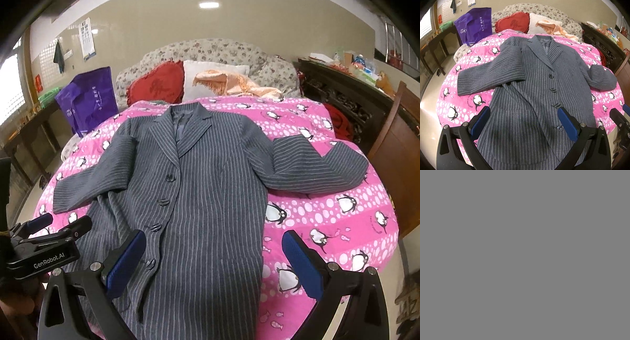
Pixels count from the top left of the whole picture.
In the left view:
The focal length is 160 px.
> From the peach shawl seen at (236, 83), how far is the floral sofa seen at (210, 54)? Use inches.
roughly 14 inches
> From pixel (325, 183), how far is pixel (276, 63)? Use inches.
roughly 39 inches
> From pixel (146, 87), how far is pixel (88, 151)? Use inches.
roughly 24 inches
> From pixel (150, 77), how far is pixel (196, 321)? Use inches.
roughly 44 inches
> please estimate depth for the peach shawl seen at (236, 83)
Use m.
roughly 0.72 meters
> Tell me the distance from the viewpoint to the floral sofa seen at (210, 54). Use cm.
roughly 79 centimeters
